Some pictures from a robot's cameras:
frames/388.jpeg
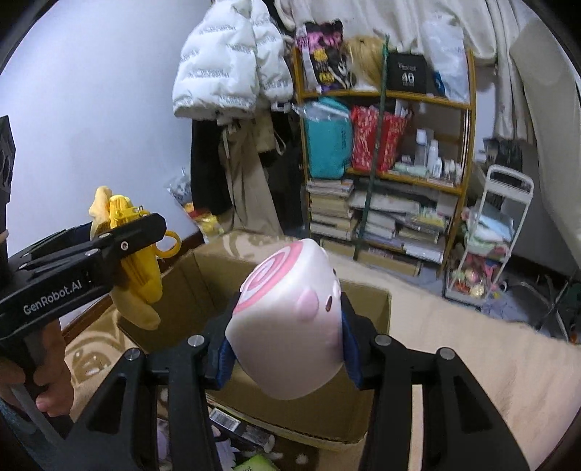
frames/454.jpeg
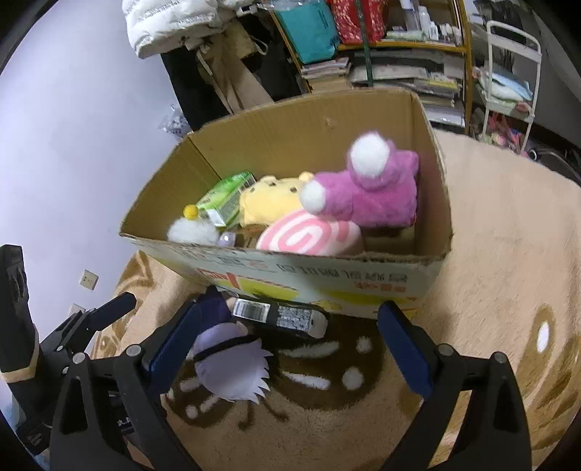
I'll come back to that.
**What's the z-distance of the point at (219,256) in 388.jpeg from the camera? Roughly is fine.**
263 mm

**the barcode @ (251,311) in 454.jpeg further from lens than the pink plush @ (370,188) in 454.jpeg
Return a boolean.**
true

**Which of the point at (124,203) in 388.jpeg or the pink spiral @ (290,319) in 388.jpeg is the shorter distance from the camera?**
the pink spiral @ (290,319) in 388.jpeg

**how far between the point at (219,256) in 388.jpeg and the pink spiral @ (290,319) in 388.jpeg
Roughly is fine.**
202 mm

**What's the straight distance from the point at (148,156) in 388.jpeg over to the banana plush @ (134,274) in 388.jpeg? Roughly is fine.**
1060 mm

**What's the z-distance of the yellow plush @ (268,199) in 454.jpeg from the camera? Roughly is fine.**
206 mm

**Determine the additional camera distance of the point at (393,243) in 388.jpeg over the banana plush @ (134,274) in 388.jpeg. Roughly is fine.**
795 mm

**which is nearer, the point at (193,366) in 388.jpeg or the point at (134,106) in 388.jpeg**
the point at (193,366) in 388.jpeg

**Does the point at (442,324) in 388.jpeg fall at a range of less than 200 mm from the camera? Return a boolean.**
false

